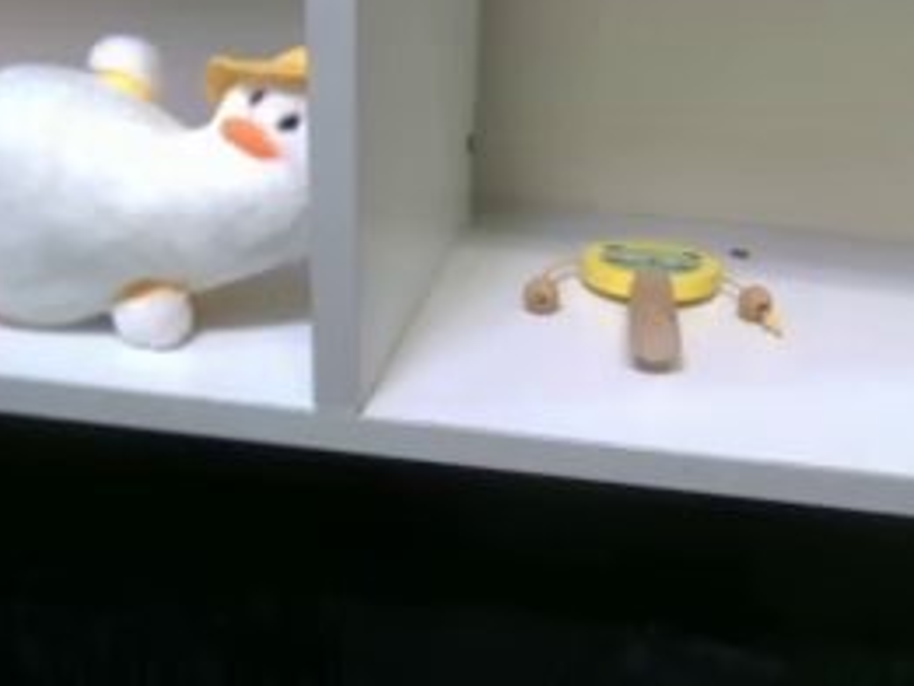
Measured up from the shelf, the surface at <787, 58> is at 7.0cm.
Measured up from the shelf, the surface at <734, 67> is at 6.5cm.
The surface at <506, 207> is 0.0cm above the shelf.
